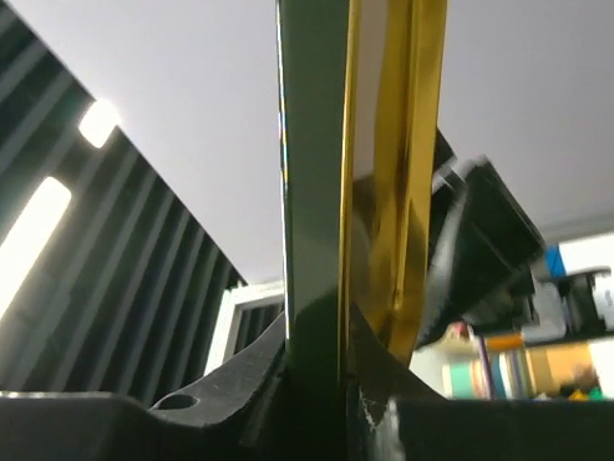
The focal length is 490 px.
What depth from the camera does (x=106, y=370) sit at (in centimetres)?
309.5

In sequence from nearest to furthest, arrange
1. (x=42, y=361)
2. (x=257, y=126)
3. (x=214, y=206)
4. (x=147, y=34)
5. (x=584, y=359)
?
(x=147, y=34)
(x=257, y=126)
(x=214, y=206)
(x=584, y=359)
(x=42, y=361)

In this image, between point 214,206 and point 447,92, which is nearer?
point 447,92

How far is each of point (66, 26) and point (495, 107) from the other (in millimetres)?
560

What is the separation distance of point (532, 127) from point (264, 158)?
391 millimetres

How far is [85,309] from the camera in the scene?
9.835 feet

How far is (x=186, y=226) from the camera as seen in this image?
3.879m

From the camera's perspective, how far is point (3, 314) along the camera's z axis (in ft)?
8.241

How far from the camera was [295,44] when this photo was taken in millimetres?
89

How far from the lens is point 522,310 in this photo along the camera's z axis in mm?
432

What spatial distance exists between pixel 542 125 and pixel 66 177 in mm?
2994

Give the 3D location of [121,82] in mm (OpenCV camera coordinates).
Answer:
(-253, -202, 692)

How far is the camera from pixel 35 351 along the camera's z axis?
8.706ft

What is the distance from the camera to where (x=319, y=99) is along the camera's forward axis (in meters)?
0.091

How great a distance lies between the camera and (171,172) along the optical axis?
2.655ft

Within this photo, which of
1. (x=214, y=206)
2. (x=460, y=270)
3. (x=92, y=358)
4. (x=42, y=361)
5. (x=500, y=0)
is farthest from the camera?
(x=92, y=358)

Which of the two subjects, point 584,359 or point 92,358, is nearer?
point 584,359

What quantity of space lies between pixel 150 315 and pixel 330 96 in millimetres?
3525

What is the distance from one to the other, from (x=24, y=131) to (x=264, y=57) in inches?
107.28

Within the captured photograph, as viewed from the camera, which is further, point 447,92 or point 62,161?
point 62,161

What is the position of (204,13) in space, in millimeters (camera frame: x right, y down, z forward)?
(-121, -260, 601)

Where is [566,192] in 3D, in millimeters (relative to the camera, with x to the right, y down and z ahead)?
(405, -60, 737)

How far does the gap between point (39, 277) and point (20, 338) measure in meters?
0.345
